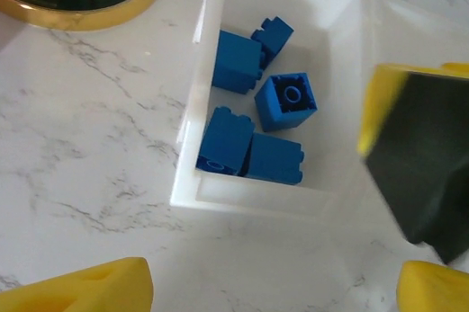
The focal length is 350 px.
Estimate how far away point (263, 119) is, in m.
0.283
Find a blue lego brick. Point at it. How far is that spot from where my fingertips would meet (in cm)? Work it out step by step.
Where the fingertips would meet: at (275, 277), depth ~ 9.5 cm
Blue lego brick: at (285, 99), depth ~ 26.3 cm
Forward = object depth - fingertip depth = 26.3 - 9.5 = 16.8 cm
Right of the fingertips ~ 1.0 cm
Down from the fingertips ~ -8.0 cm
Straight-line distance = sqrt(forward**2 + right**2 + down**2) = sqrt(16.8**2 + 1.0**2 + (-8.0)**2) = 18.6 cm
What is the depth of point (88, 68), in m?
0.259
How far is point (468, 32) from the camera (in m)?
0.306
